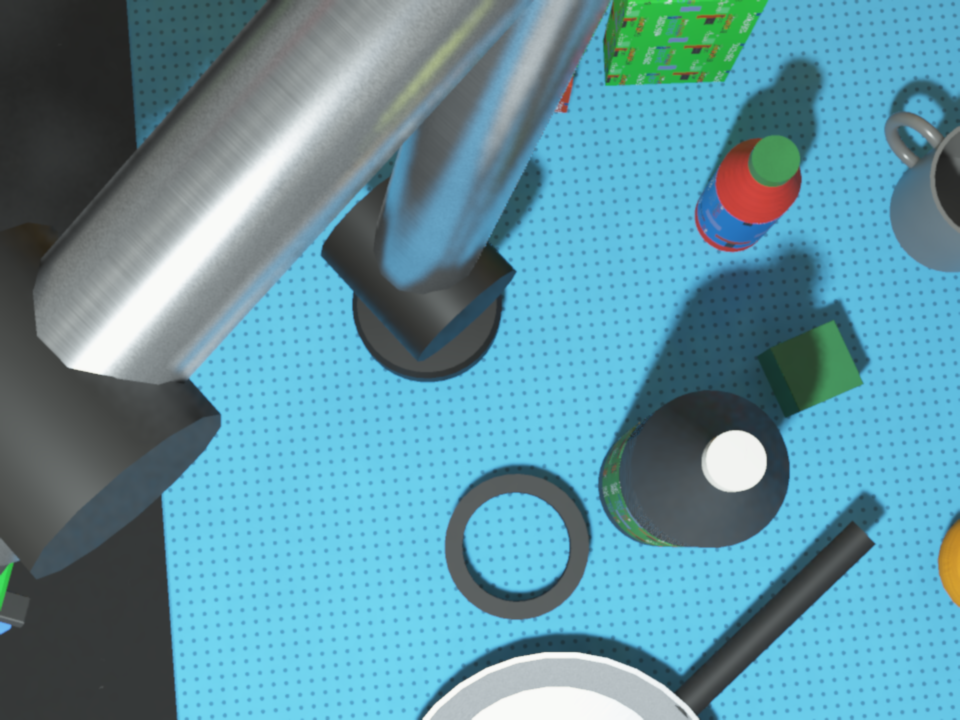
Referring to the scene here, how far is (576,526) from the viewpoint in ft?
3.315

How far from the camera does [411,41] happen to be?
43.5 centimetres

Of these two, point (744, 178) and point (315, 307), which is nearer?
point (744, 178)

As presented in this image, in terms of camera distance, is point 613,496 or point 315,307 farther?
point 315,307

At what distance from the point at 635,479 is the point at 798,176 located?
260mm

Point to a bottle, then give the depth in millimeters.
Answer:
[749,193], 931 millimeters

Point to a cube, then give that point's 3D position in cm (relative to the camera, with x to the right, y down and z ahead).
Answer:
(809, 369), at (22.7, 0.7, 99.9)

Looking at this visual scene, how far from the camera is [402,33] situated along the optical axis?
1.423 ft

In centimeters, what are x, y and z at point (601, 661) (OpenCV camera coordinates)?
(8.2, 20.3, 97.8)

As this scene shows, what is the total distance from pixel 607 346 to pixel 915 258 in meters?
0.233

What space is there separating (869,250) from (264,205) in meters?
0.708

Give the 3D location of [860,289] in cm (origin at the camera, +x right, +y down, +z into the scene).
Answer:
(27.7, -5.1, 105.6)

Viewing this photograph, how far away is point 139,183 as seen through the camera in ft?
1.477

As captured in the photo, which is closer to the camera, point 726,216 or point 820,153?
point 726,216

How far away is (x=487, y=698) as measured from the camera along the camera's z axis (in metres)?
1.004

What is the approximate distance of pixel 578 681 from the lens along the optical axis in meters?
1.006

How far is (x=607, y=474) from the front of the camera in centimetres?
96.1

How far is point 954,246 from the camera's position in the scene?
3.248 ft

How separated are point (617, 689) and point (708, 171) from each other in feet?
1.244
